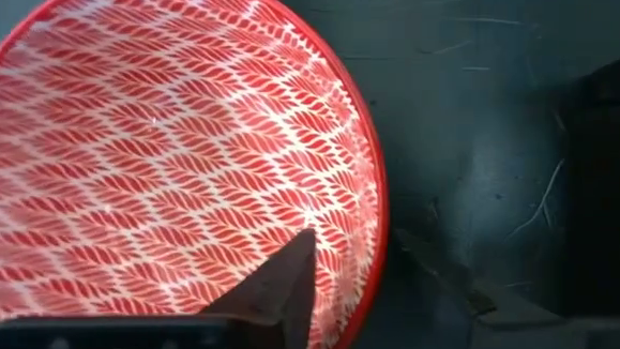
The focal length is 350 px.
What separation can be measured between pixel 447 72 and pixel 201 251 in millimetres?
113

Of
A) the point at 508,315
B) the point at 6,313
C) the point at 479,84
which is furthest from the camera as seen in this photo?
the point at 479,84

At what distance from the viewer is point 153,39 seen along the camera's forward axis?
0.111 metres

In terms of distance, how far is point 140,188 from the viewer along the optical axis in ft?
0.412

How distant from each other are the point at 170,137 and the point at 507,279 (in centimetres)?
13.6

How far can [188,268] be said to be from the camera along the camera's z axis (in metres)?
0.122

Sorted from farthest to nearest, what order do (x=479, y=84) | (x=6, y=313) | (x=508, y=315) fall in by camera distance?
(x=479, y=84) > (x=6, y=313) > (x=508, y=315)

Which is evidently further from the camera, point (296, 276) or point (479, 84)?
point (479, 84)

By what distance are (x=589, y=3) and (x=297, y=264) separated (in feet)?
0.459

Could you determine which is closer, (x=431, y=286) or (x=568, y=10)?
(x=431, y=286)

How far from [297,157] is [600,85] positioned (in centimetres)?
10.5

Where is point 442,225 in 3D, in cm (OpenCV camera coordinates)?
(5.2, 2.0, 13.4)

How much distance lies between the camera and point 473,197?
0.132m

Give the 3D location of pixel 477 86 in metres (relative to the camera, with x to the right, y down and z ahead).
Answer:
(0.064, -0.034, 0.131)

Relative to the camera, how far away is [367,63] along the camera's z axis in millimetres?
139

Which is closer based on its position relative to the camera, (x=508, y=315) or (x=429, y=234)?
(x=508, y=315)

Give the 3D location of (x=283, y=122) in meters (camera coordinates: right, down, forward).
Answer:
(-0.009, -0.018, 0.118)

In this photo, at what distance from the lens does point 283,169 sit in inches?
4.73

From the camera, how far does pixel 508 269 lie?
0.421 feet

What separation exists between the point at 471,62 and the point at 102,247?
0.492 feet

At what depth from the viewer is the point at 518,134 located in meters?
0.128

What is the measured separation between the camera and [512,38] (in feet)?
0.420
